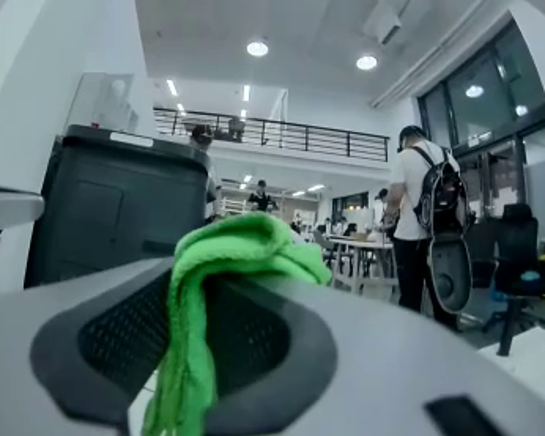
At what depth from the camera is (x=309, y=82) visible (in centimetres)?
576.8

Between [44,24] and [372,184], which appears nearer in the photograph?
[44,24]

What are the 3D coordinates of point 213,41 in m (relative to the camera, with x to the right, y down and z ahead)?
(-1.136, -3.969, 4.320)

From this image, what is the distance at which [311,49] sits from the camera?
4680 millimetres

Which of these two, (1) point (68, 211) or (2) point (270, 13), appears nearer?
(1) point (68, 211)

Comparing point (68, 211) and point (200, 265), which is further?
point (68, 211)

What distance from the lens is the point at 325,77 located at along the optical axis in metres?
5.620

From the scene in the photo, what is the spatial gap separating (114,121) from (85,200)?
1.321 m

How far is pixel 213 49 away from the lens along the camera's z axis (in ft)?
14.970

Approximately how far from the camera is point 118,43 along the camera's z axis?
1.713 m

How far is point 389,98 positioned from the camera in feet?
18.296

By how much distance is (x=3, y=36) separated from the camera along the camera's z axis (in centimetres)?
21.5

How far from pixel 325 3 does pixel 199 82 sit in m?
3.609

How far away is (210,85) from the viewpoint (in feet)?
17.664

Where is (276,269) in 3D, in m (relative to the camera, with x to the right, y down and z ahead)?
(0.002, 0.020, 0.099)

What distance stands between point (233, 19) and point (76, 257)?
5206 millimetres

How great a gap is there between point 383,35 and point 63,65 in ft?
17.162
